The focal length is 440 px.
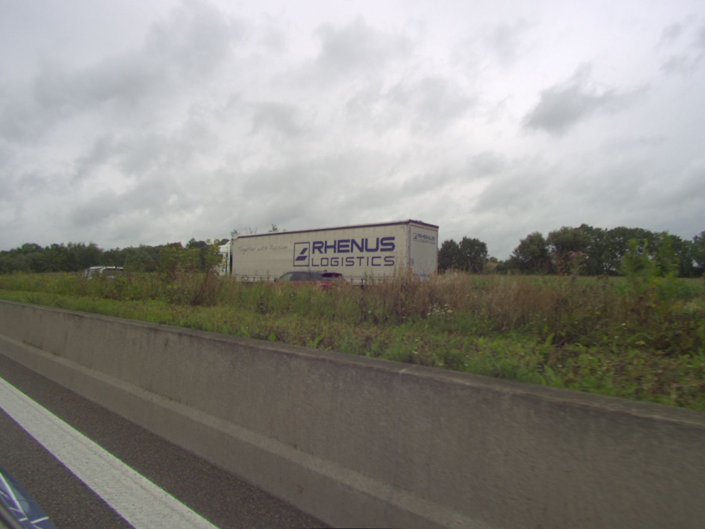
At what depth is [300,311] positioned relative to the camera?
581 cm

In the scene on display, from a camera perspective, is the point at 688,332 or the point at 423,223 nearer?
the point at 688,332

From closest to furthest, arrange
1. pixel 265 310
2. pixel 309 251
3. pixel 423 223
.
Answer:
1. pixel 265 310
2. pixel 423 223
3. pixel 309 251

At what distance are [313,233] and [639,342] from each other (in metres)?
20.6

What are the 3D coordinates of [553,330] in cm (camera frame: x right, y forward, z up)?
(164, 359, -53)

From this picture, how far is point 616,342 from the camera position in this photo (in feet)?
10.9

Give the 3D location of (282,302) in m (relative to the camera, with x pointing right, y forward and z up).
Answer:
(-0.96, 6.02, -0.51)

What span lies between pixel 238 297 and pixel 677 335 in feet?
17.7

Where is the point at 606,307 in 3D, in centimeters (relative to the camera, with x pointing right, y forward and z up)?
(197, 340, -32)

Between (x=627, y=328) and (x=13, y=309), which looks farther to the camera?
(x=13, y=309)

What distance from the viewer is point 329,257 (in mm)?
22480

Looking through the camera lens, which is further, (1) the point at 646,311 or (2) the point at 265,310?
(2) the point at 265,310

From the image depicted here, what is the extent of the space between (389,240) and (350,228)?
259 centimetres

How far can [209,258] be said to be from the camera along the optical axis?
7231 millimetres

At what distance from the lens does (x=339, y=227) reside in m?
22.1

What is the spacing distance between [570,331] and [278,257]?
22274 mm

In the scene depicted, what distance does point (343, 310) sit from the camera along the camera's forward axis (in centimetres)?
527

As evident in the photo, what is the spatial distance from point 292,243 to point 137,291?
15.8 meters

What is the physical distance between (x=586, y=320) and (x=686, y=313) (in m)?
0.63

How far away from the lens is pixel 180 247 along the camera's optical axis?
8.91 metres

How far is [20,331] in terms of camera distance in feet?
24.1

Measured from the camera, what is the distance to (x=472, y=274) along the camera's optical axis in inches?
179

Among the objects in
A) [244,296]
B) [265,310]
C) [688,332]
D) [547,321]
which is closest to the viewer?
[688,332]
